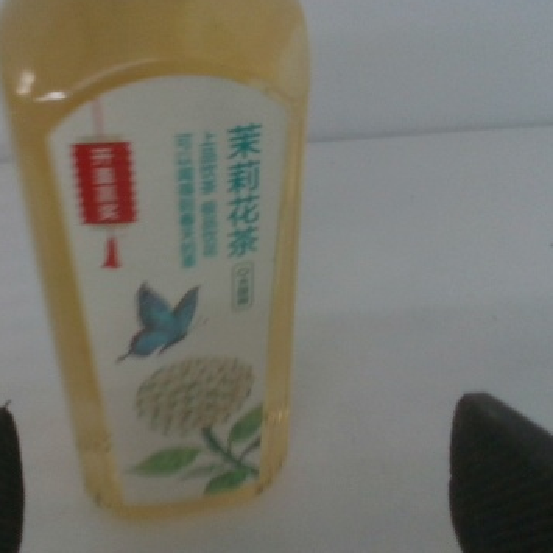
Could you tell me the side and height adjustment to line the gripper up with the tea bottle @ [164, 257], in inches?
left 0.6in and up 0.8in

How far must the end effector move forward until its tips are level with the tea bottle @ [164, 257], in inches?
1.4in

